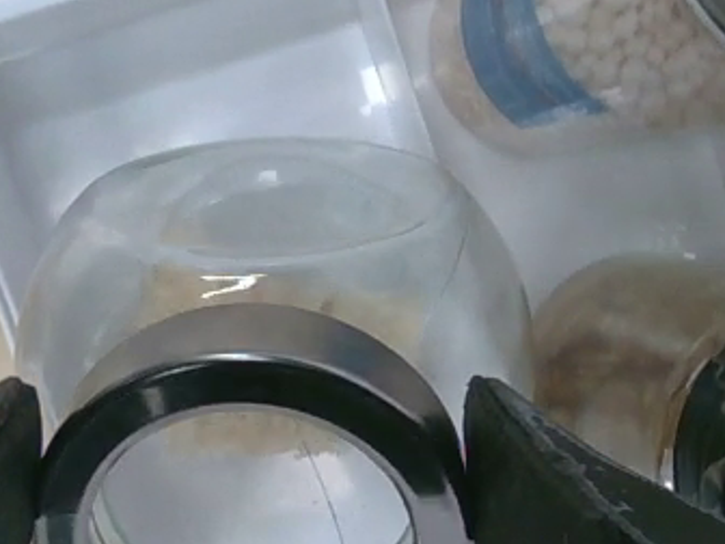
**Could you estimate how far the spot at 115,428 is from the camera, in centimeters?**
12.3 centimeters

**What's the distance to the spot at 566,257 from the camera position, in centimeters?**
25.8 centimeters

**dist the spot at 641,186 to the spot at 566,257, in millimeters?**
28 millimeters

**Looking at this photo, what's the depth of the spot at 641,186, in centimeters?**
25.8 centimeters

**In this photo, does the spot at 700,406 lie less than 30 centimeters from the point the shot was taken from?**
yes

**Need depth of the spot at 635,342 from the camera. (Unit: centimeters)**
20.4 centimeters

